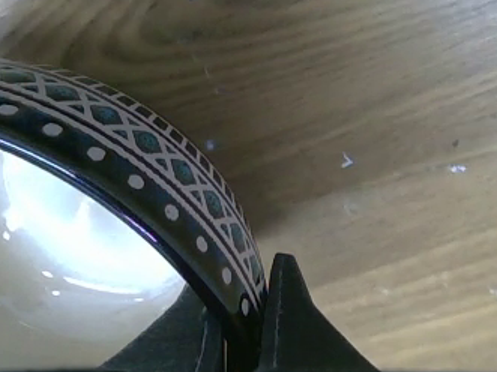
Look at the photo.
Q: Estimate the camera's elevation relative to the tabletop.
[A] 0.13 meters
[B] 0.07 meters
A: [A]
